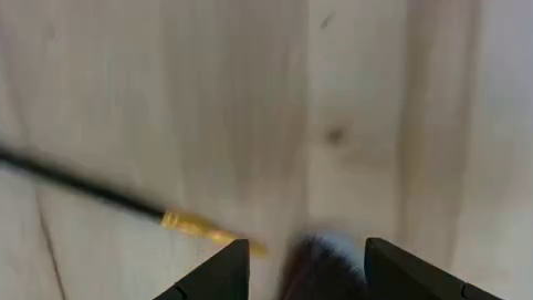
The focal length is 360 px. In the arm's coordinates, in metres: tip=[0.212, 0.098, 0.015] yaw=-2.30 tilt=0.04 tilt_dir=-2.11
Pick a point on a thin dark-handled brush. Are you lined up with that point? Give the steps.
Thin dark-handled brush: at (96, 193)
Where the gripper would land: (306, 223)
Gap right in the picture ≈ -0.073 m
Gap up in the picture ≈ 0.014 m
Picture right, in the arm's axes = (cos(yaw), sin(yaw)) = (cos(-2.30), sin(-2.30)) = (-0.666, -0.746)
Picture up, in the arm's axes = (-sin(yaw), cos(yaw)) = (0.746, -0.666)
Move = gap right * picture right + gap up * picture up = -0.073 * (-0.666, -0.746) + 0.014 * (0.746, -0.666) = (0.059, 0.045) m
Target = tip + move = (0.212, 0.098) + (0.059, 0.045) = (0.271, 0.143) m
Length of the move = sqrt(0.059^2 + 0.045^2) = 0.074 m
Lined up (within 0.02 m)? 0.074 >= 0.02, so no
